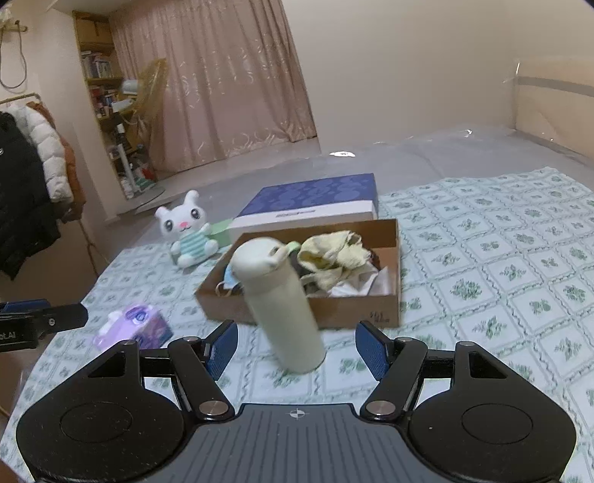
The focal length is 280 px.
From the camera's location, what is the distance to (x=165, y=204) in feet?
5.157

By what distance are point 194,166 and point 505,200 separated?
7.319ft

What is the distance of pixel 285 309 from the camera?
312 millimetres

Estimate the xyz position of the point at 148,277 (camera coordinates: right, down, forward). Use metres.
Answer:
(-0.410, 0.095, 0.704)

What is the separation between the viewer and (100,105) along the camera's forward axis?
1.681 m

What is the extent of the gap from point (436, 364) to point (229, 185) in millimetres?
1290

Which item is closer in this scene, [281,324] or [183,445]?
[183,445]

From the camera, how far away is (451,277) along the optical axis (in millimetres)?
428

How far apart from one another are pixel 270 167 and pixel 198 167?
0.987m

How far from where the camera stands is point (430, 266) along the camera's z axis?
0.467 m

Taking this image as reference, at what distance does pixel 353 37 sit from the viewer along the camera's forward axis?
113.6cm

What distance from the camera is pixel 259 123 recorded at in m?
2.079

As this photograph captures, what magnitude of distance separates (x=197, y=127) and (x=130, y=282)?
1.763m

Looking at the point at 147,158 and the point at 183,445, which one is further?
the point at 147,158

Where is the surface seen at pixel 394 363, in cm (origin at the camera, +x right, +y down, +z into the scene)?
(2.9, 3.6, 7.5)

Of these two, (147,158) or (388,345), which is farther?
(147,158)

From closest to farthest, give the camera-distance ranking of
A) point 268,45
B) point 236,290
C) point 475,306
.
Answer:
point 475,306 < point 236,290 < point 268,45

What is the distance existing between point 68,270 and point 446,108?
92.46 inches

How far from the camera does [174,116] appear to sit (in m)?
2.034

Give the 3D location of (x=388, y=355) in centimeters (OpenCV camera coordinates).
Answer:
(3.2, 4.0, 9.1)

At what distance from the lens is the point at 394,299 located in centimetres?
35.4

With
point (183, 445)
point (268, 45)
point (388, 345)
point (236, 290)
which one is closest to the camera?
point (183, 445)

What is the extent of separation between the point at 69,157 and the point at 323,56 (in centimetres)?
134.2
